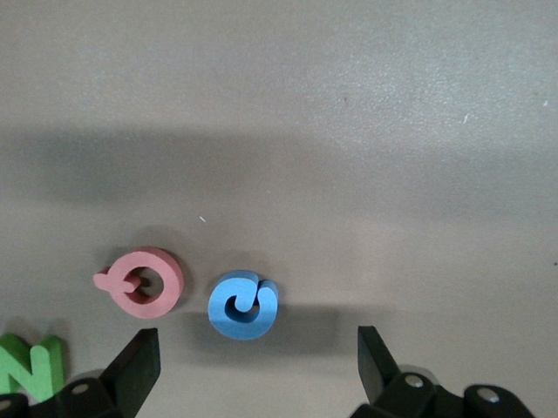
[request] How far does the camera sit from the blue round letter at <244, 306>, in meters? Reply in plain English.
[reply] Measured from the camera, the blue round letter at <244, 306> is 0.150m away.
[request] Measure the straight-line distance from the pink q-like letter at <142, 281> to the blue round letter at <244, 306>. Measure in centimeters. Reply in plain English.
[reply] The direct distance between the pink q-like letter at <142, 281> and the blue round letter at <244, 306> works out to 5.0cm.
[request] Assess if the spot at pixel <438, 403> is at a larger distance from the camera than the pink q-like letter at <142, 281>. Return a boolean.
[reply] false
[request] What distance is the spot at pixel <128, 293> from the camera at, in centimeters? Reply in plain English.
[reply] In camera coordinates, the spot at pixel <128, 293> has a depth of 15.2cm.
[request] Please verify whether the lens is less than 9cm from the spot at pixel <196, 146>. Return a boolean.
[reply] false
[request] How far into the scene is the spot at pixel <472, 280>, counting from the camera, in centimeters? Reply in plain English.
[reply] From the viewpoint of this photo, the spot at pixel <472, 280> is 15.7cm away.
